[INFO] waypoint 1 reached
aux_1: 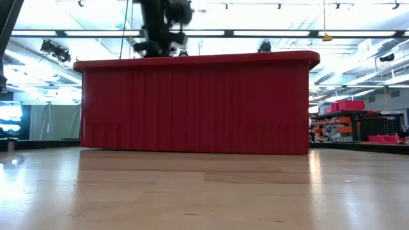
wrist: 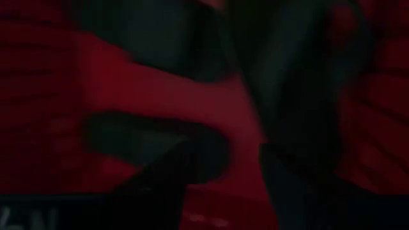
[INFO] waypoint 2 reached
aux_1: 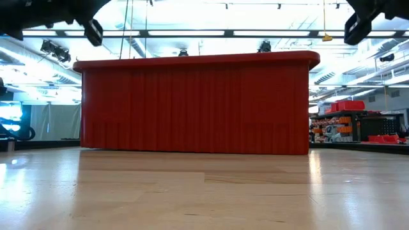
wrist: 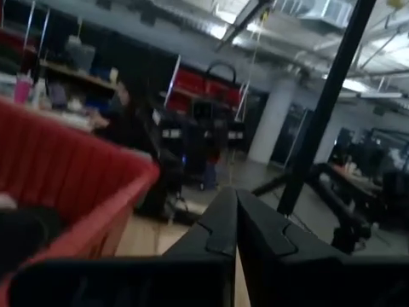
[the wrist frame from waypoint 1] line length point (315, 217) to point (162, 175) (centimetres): 5
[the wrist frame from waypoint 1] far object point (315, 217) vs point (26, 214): point (315, 217)
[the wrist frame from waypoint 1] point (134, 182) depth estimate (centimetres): 6
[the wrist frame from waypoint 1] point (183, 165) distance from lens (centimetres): 9
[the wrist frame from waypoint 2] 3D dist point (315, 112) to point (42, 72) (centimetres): 516
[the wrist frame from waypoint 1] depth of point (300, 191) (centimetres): 7
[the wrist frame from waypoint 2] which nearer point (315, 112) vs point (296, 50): point (315, 112)
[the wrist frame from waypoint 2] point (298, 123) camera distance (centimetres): 588
